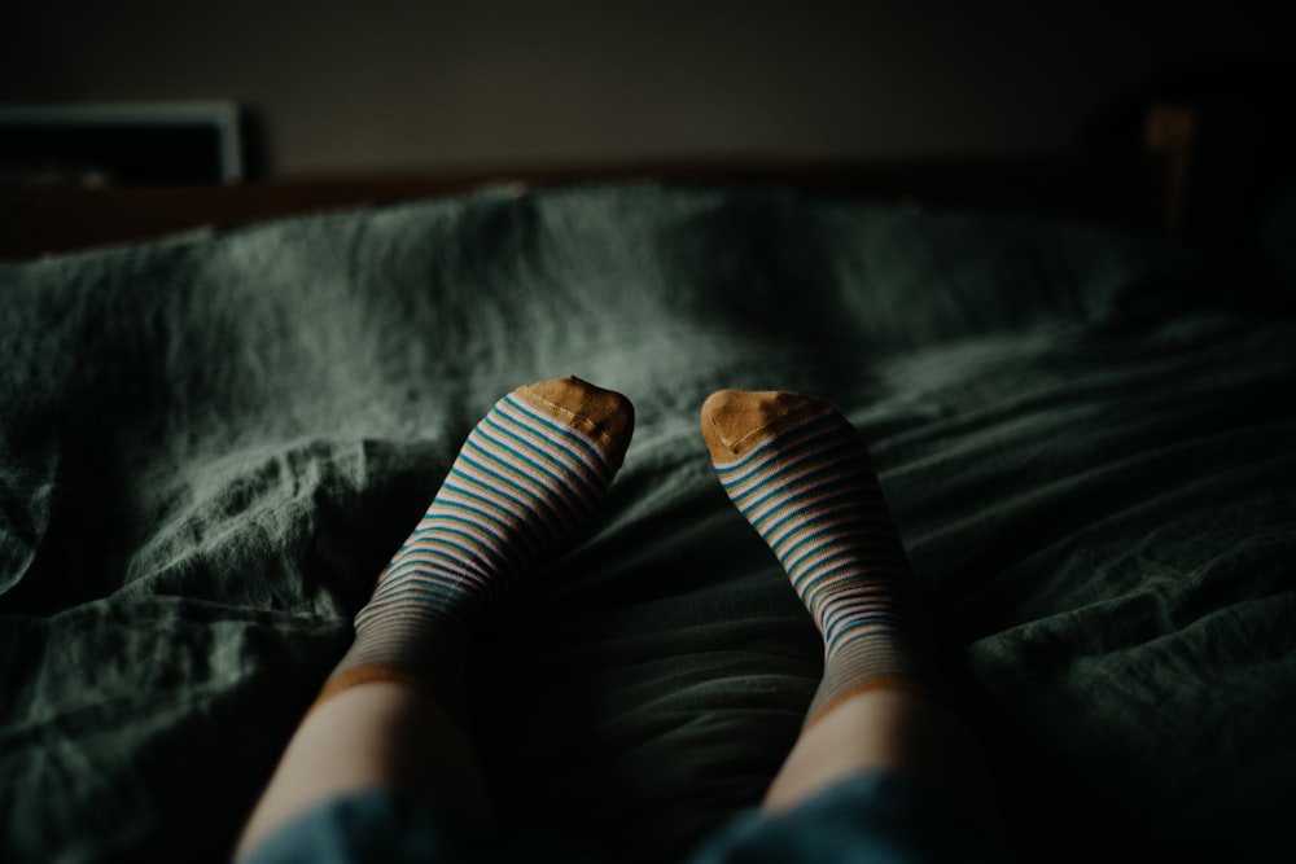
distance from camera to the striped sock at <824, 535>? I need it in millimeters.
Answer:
816
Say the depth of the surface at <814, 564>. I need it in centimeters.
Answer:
80.8
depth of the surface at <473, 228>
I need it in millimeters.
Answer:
1129
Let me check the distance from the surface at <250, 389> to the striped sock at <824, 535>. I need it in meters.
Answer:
0.453
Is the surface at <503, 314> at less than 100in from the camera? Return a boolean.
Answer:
True
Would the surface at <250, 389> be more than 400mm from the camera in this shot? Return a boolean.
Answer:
True
